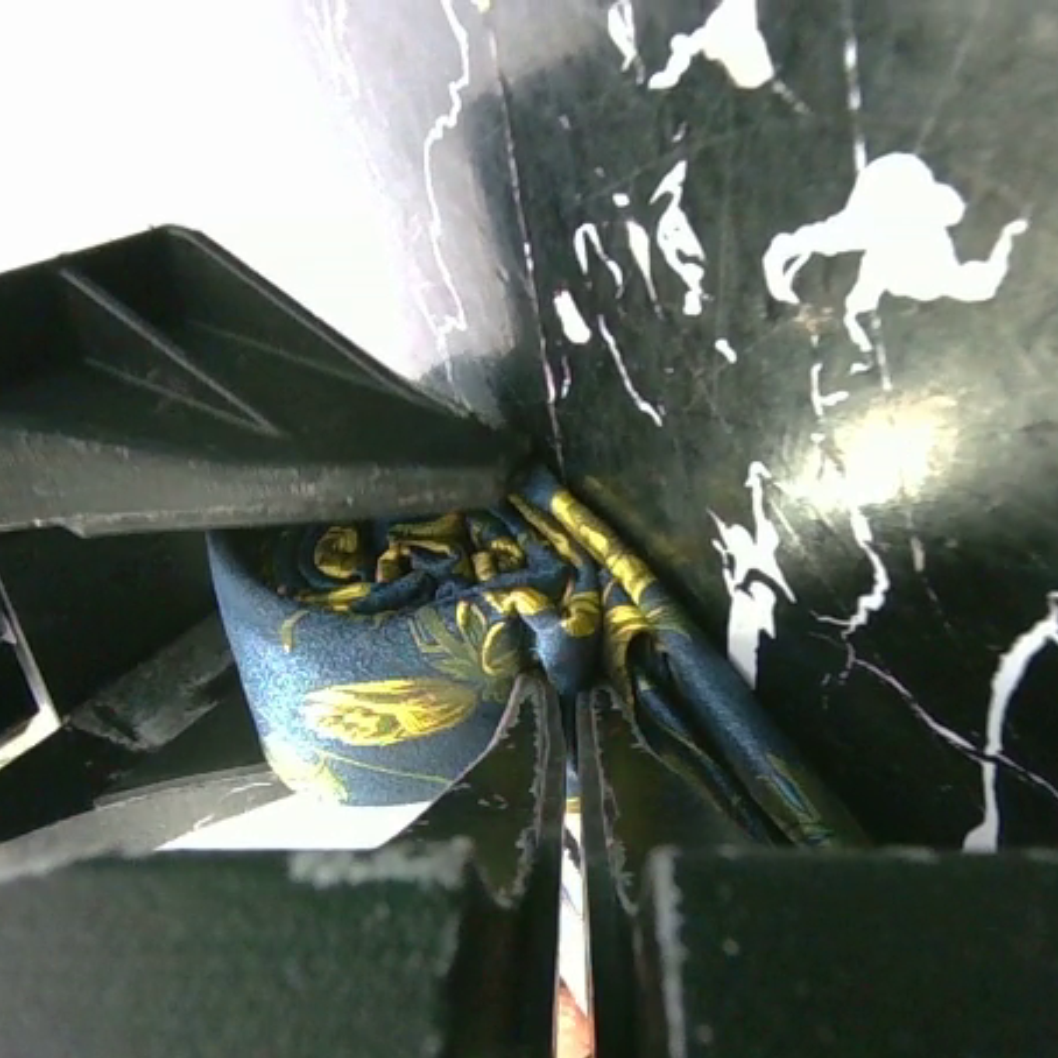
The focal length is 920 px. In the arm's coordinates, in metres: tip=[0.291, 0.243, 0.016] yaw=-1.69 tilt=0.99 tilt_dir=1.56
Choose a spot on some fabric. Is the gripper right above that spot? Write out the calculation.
Fabric: at (381, 639)
Spot straight below the gripper: (574, 688)
Offset right in the picture ≈ -0.015 m
Offset up in the picture ≈ 0.017 m
Picture right, in the arm's axes = (cos(yaw), sin(yaw)) = (cos(-1.69), sin(-1.69)) = (-0.119, -0.993)
Picture up, in the arm's axes = (-sin(yaw), cos(yaw)) = (0.993, -0.119)
Move = offset right · picture right + offset up · picture up = -0.015 · (-0.119, -0.993) + 0.017 · (0.993, -0.119) = (0.019, 0.013) m
Target = tip + move = (0.291, 0.243) + (0.019, 0.013) = (0.310, 0.256) m
Distance to move = √(0.019² + 0.013²) = 0.023 m
Lined up (within 0.02 m)? 0.023 ≥ 0.02, so no
